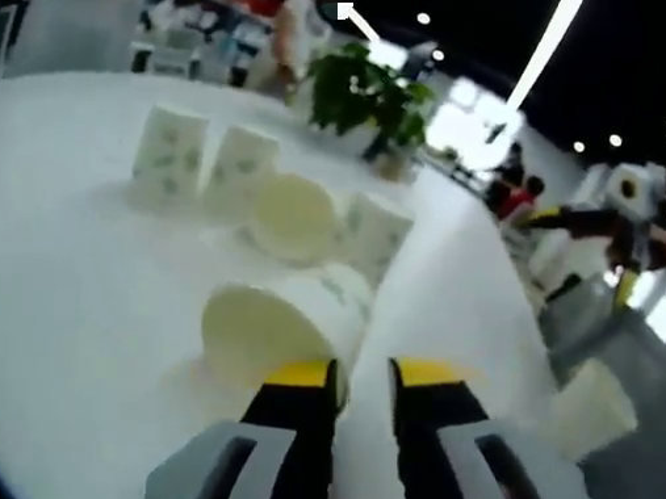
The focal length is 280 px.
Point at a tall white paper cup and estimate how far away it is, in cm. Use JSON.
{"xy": [375, 225], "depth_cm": 20.3}
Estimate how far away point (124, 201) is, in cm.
17.8
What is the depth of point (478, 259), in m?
0.556
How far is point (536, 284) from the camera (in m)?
4.047
